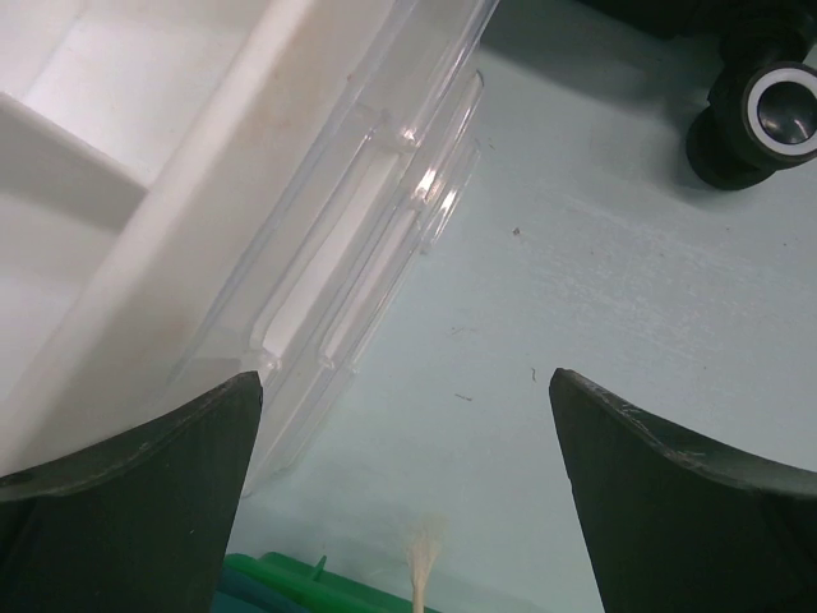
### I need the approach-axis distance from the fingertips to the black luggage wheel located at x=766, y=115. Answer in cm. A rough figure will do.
16 centimeters.

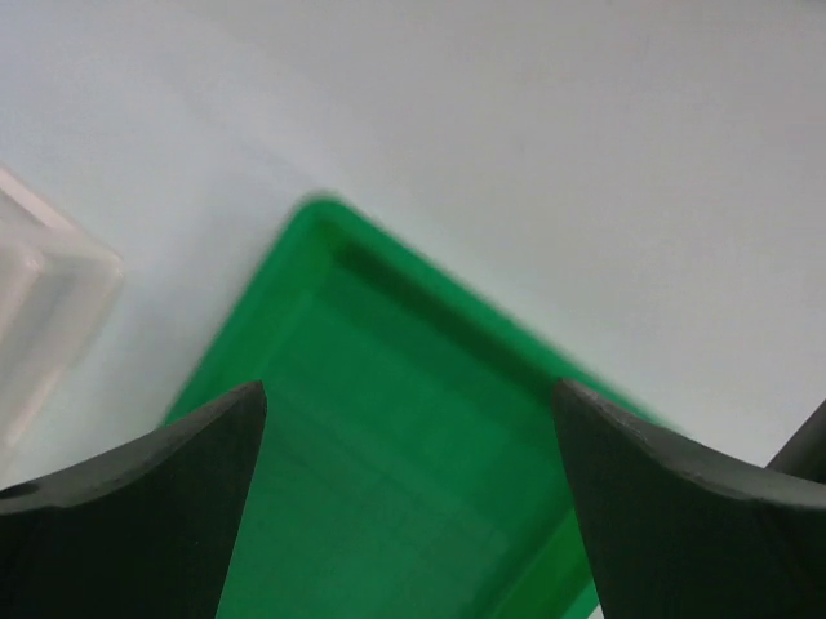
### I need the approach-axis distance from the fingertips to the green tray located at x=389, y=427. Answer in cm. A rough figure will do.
7 centimeters.

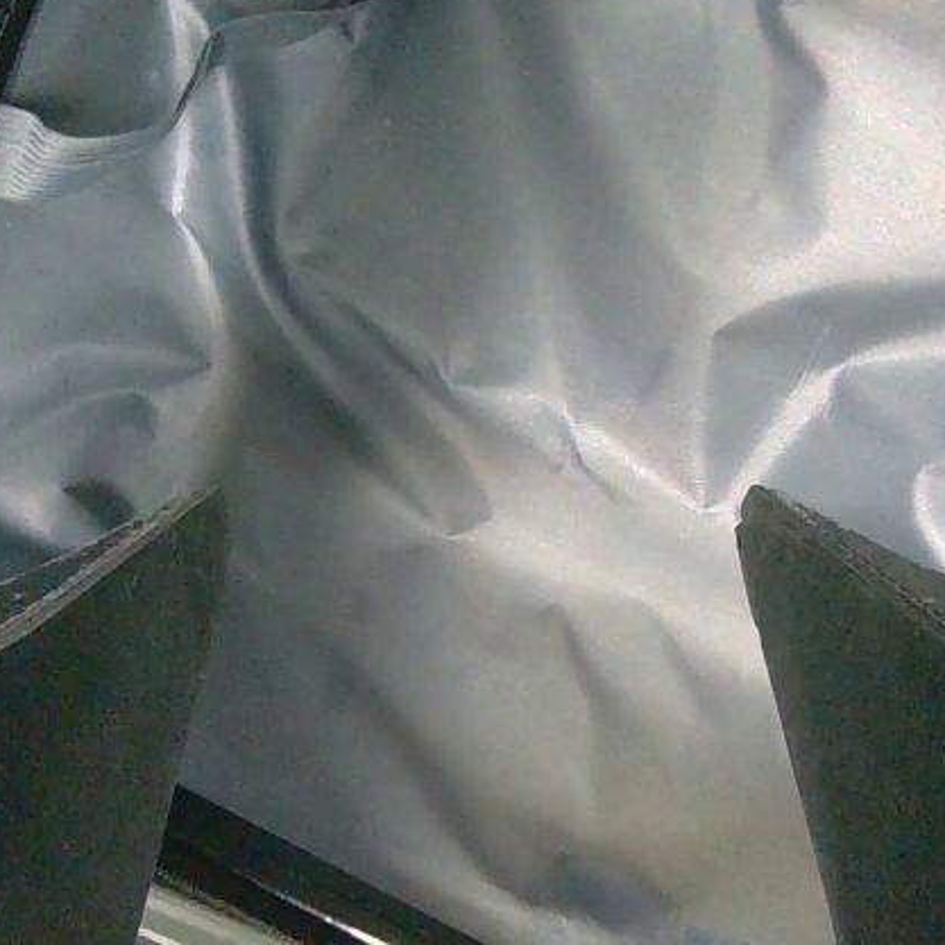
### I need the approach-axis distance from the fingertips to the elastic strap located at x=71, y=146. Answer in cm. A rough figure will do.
10 centimeters.

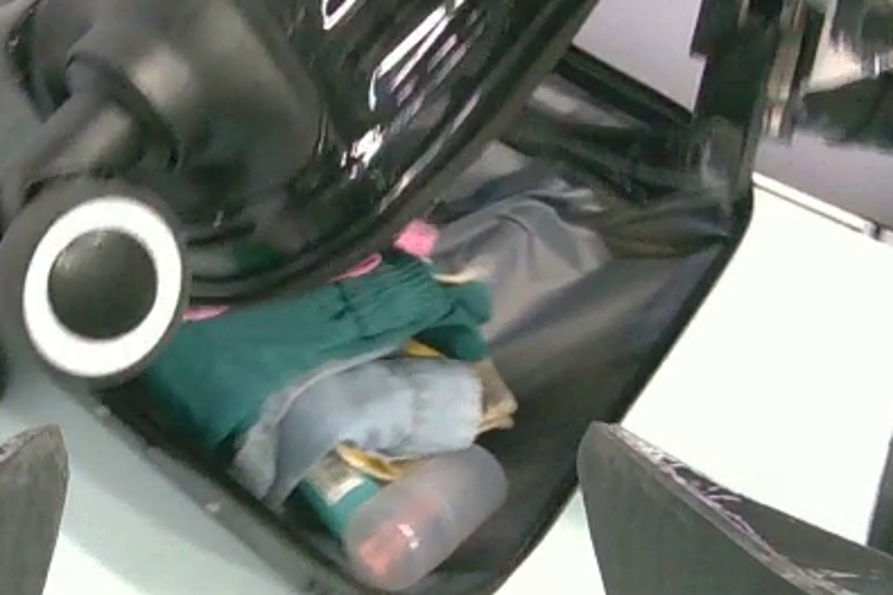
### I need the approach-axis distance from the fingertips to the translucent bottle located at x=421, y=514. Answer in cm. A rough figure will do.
15 centimeters.

